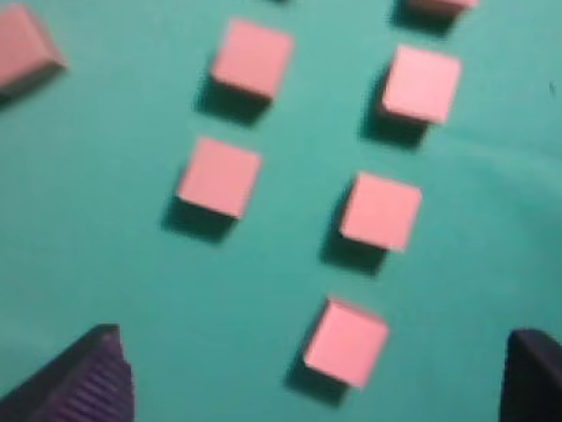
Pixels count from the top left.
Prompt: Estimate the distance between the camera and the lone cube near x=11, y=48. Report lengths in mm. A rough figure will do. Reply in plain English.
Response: 306mm, roughly.

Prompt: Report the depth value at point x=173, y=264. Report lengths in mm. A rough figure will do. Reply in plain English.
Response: I'd say 335mm.

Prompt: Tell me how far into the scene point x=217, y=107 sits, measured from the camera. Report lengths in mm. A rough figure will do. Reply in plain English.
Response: Approximately 334mm.

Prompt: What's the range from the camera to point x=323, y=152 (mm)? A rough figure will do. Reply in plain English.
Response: The depth is 334mm.

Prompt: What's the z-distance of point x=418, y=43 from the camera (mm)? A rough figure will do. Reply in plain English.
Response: Estimated at 335mm.

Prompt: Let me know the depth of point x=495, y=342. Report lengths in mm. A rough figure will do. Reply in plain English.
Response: Around 339mm.

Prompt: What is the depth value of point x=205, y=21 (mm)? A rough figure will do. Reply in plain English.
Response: 336mm from the camera.

